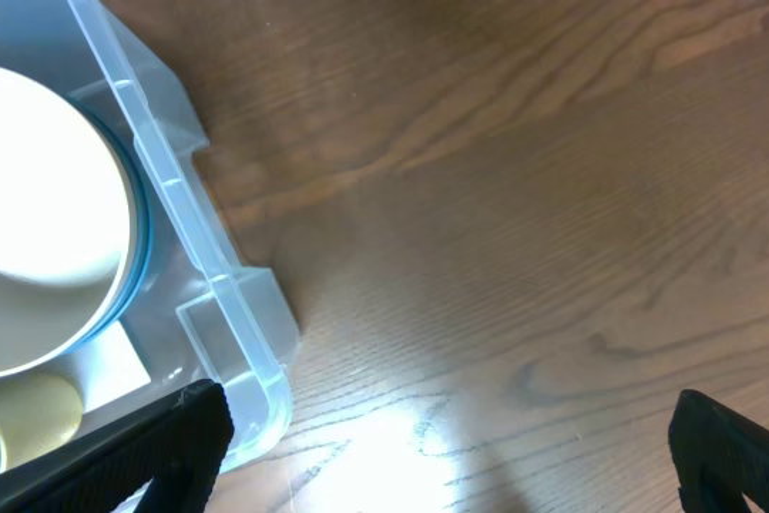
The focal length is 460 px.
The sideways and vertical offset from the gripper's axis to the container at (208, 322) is 18cm to the left and 12cm down.
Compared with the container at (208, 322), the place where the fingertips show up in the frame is lower.
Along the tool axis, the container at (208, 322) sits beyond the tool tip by 22cm.
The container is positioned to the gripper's left.
